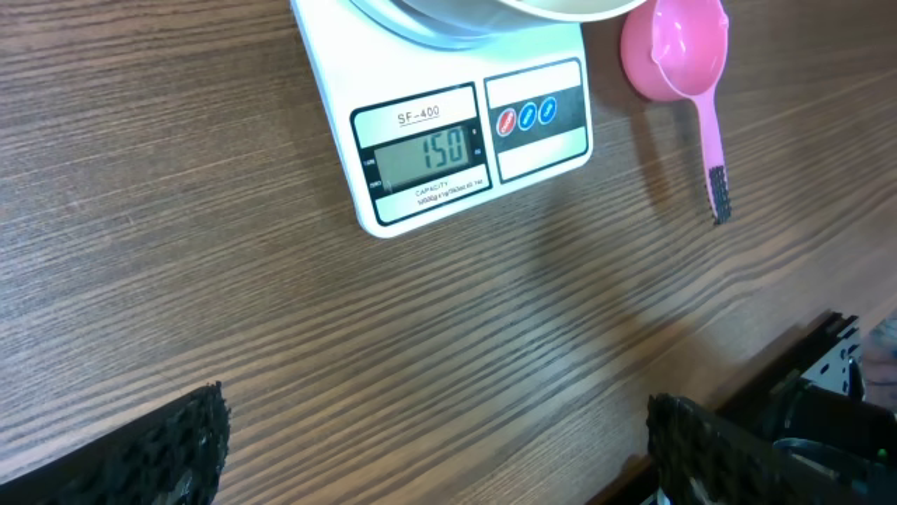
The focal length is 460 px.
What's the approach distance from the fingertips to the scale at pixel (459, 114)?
~160 mm
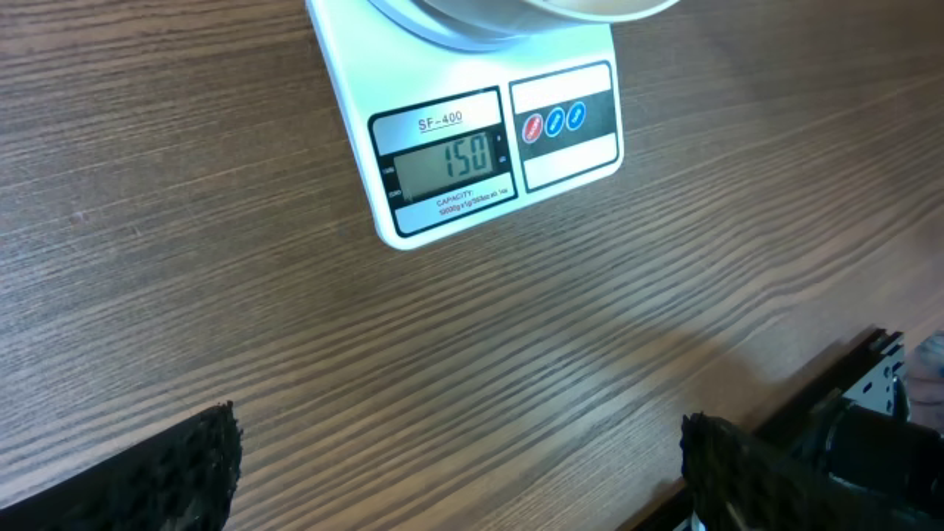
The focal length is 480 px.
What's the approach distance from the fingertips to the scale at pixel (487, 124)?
~161 mm
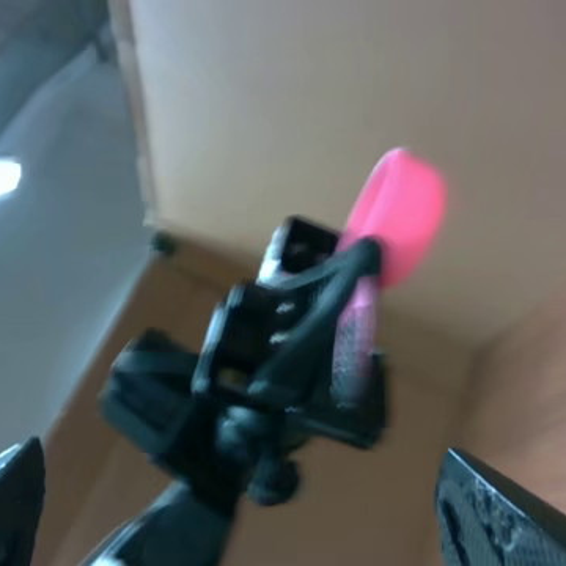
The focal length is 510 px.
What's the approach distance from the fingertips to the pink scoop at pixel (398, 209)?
~151 mm
